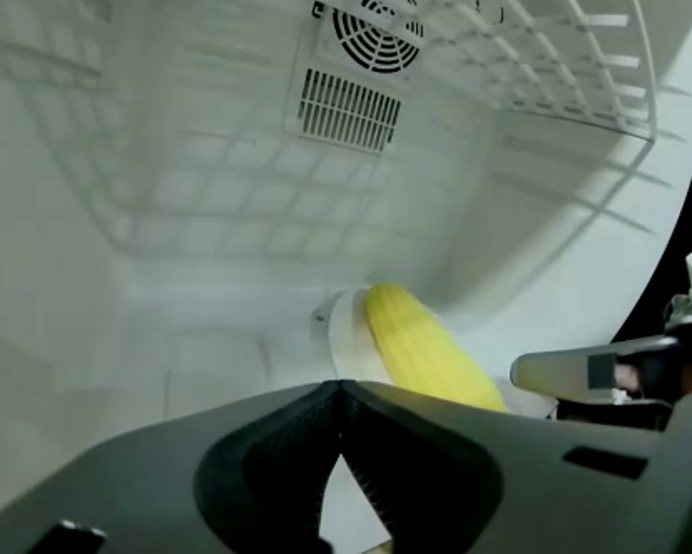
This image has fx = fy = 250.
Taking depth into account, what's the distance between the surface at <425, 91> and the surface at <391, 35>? About 0.06 m apart.
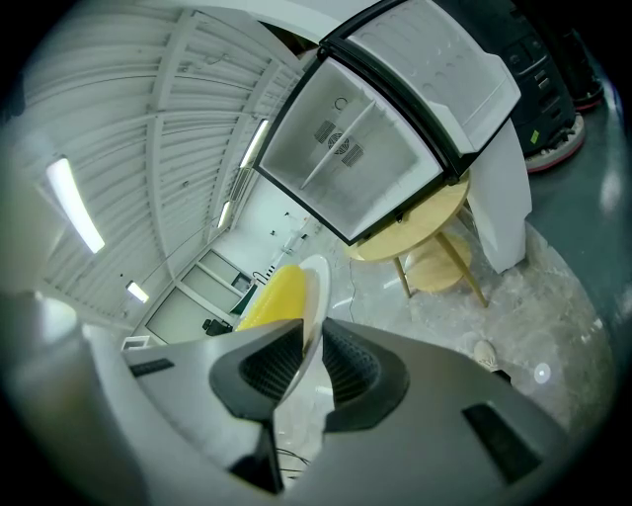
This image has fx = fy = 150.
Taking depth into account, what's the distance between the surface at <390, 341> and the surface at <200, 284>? About 5.50 m apart.
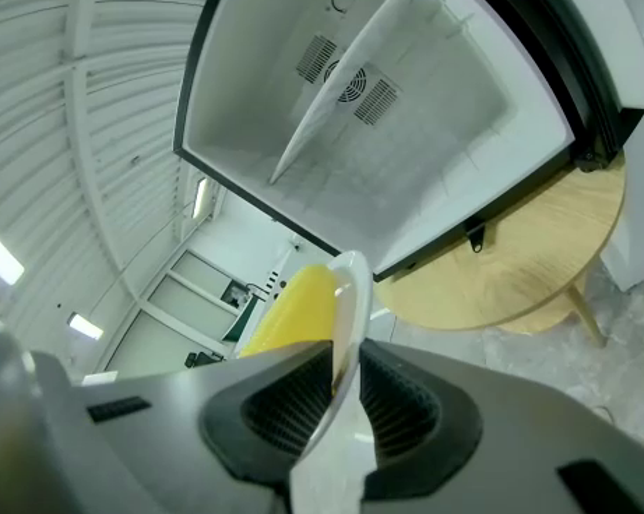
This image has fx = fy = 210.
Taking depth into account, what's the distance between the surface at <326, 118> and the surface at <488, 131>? About 0.31 m apart.
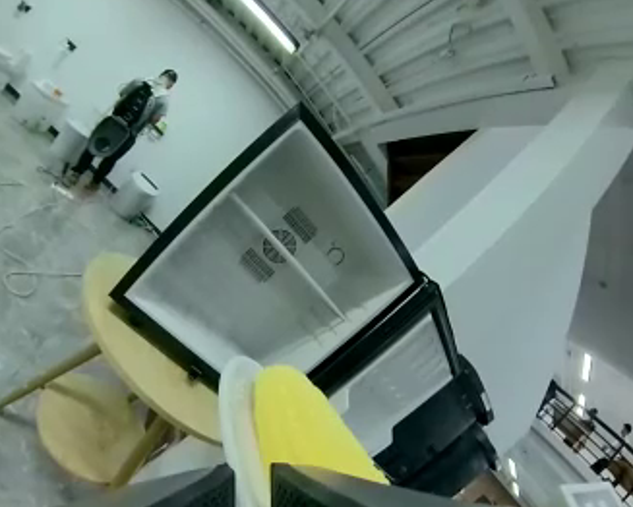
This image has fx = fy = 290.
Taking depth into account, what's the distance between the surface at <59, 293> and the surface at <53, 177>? About 1.65 m apart.
